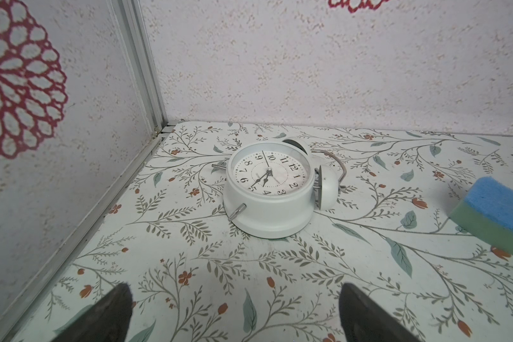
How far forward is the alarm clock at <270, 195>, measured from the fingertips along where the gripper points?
That'd be 4.8 in.
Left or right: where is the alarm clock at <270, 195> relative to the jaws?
Right, as far as I can tell.
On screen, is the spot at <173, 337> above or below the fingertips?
In the image, the spot at <173, 337> is below the fingertips.
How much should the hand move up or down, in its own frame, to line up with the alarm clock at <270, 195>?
Go 1.1 in down.
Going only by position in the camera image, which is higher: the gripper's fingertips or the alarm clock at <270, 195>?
The alarm clock at <270, 195> is higher in the camera image.
